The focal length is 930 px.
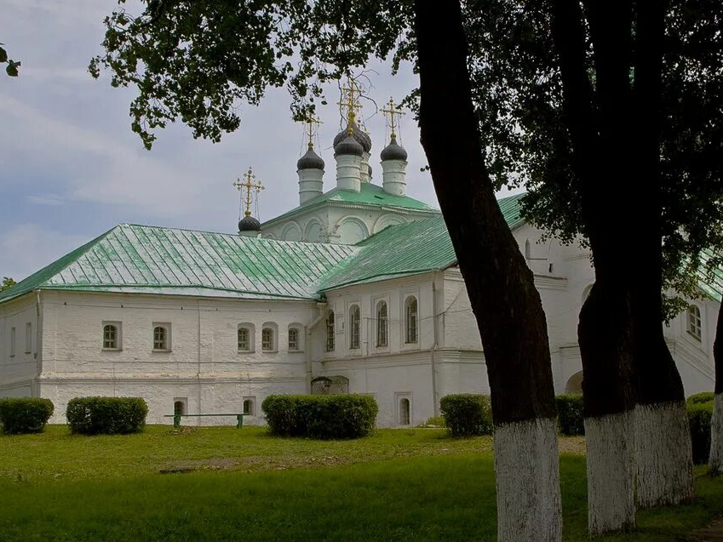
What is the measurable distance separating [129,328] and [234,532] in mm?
24075

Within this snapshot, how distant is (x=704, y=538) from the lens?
9415 millimetres

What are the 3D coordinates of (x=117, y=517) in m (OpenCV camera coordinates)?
(-2.73, 2.76, 10.49)

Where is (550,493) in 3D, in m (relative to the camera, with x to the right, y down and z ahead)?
(1.34, 1.58, 6.59)

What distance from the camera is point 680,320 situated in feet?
94.1

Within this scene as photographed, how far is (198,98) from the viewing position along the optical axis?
37.9 feet

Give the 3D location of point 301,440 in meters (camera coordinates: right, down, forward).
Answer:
(-1.46, 4.14, 22.83)

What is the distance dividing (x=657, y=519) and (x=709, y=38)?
6951 millimetres

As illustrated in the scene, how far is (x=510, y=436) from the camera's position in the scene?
21.8ft

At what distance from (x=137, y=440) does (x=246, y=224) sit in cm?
3576

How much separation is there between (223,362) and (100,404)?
959 centimetres

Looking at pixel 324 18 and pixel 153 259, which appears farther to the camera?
pixel 153 259

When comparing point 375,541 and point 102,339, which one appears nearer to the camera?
point 375,541

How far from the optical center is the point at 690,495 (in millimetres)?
11126

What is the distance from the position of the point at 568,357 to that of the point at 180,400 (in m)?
13.8

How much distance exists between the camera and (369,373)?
33.9 meters

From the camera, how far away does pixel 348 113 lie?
44698 millimetres

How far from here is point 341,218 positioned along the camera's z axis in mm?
47441

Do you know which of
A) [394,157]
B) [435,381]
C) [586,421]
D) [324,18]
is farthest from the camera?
[394,157]

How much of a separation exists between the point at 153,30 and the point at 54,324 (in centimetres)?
2234

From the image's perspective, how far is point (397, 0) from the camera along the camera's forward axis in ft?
39.2

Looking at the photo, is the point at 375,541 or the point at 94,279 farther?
the point at 94,279

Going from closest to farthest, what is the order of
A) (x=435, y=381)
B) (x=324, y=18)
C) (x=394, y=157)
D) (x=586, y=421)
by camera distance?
(x=586, y=421) → (x=324, y=18) → (x=435, y=381) → (x=394, y=157)
